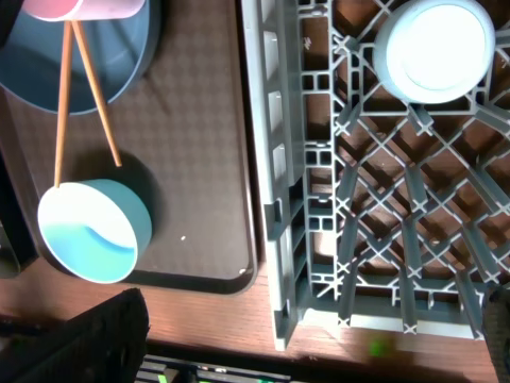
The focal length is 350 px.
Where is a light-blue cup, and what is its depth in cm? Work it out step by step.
Location: (94, 216)
Endpoints: (40, 231), (151, 231)
Apparent size = 151 − 40 = 111 px
True size ≈ 12.1 cm
Depth = focal length × true size ÷ apparent size = 350 × 12.1 ÷ 111 = 38.2 cm
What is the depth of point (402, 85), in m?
0.197
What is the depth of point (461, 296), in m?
0.308
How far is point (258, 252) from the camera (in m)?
0.385
